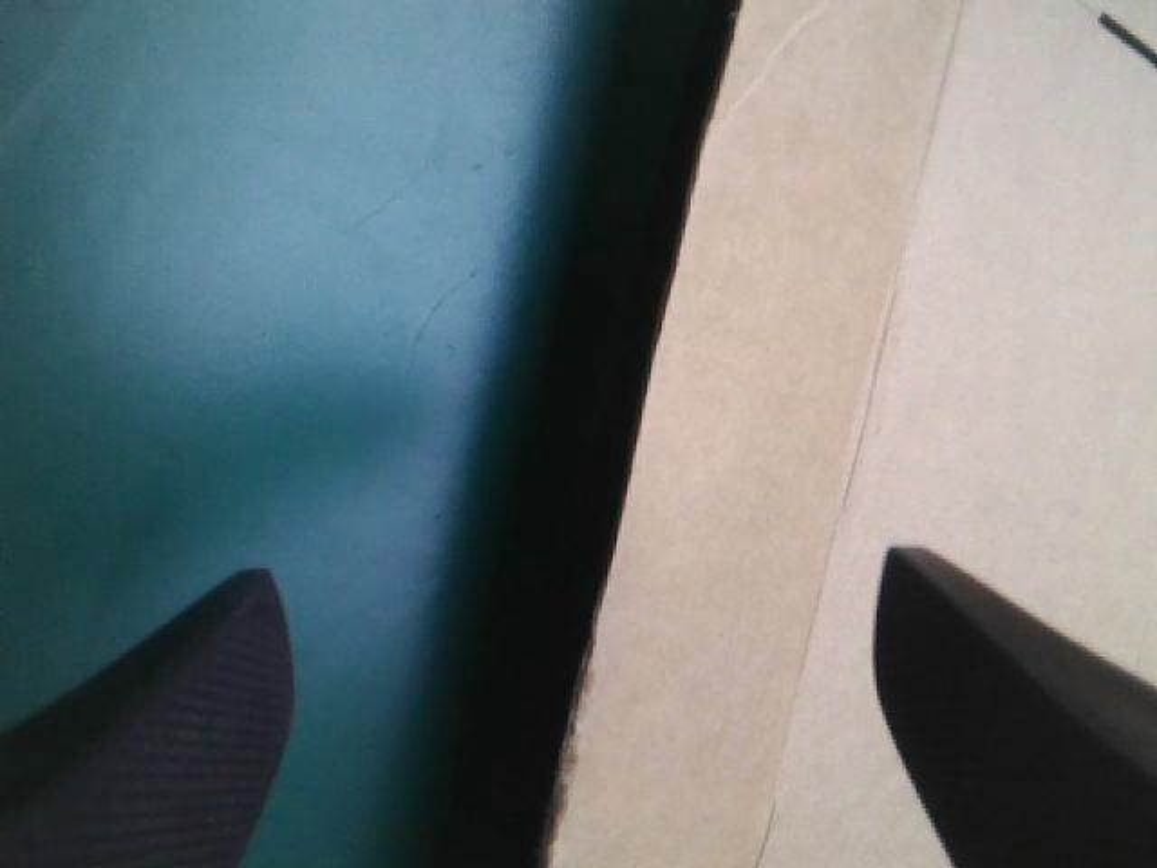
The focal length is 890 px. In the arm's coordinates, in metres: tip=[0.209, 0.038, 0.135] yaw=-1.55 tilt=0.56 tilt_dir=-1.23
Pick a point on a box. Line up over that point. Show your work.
Box: pixel (778, 362)
Spot straight below the gripper: (402, 497)
Gap right in the picture ≈ 0.084 m
Gap up in the picture ≈ 0.020 m
Picture right, in the arm's axes = (cos(yaw), sin(yaw)) = (cos(-1.55), sin(-1.55)) = (0.021, -1.000)
Picture up, in the arm's axes = (-sin(yaw), cos(yaw)) = (1.000, 0.021)
Move = gap right · picture right + gap up · picture up = 0.084 · (0.021, -1.000) + 0.020 · (1.000, 0.021) = (0.022, -0.084) m
Target = tip + move = (0.209, 0.038) + (0.022, -0.084) = (0.231, -0.046) m
Distance to move = √(0.022² + (-0.084)²) = 0.087 m
Already lined up (within 0.02 m)? 0.087 ≥ 0.02, so no
